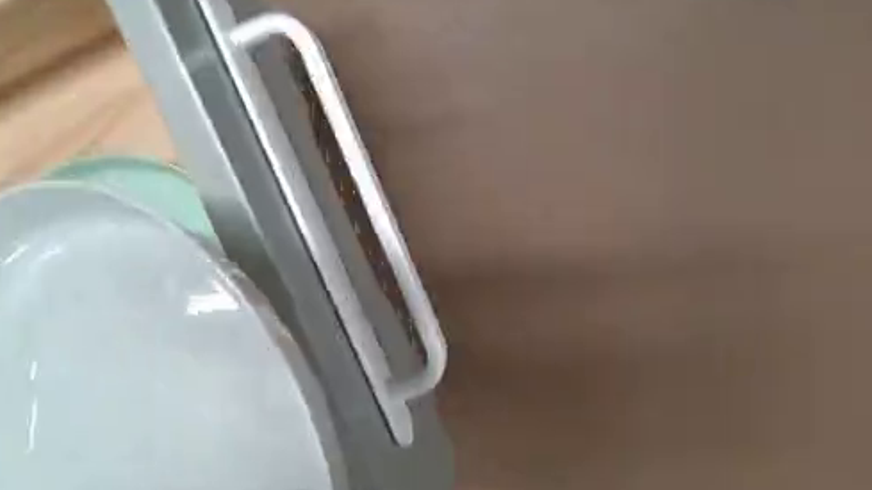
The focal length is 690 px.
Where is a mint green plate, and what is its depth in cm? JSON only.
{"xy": [147, 184], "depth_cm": 36.9}
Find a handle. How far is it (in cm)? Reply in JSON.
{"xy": [234, 38], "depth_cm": 26.9}
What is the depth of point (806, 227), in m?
0.494
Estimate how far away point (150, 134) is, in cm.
37.0
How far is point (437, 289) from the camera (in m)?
0.546
